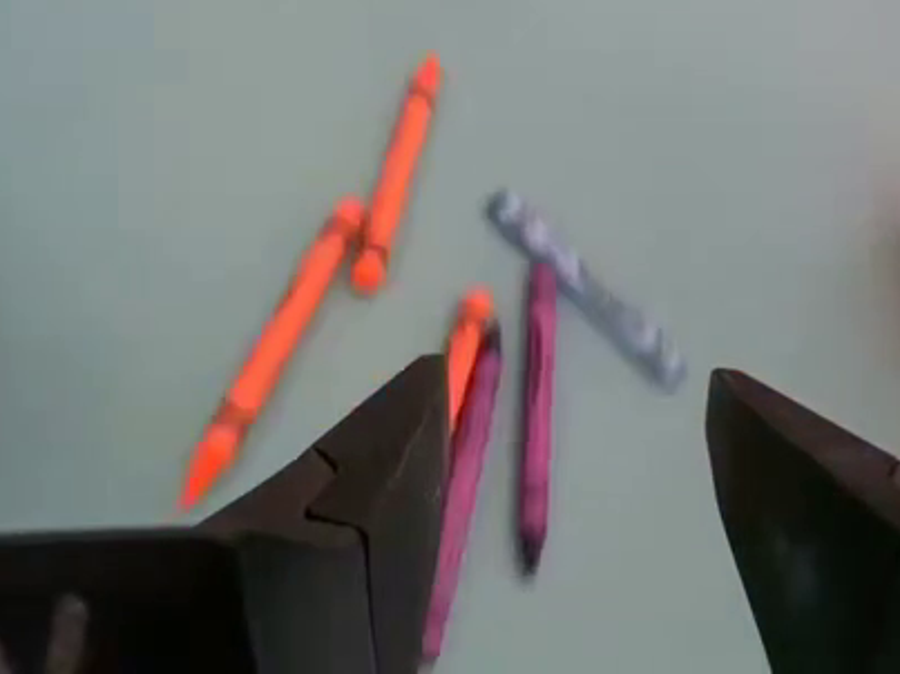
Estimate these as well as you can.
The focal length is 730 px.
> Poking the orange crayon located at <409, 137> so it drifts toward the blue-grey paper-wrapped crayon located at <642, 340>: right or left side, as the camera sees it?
Left.
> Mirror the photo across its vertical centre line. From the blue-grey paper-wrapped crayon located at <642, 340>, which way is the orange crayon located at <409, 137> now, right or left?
Right.
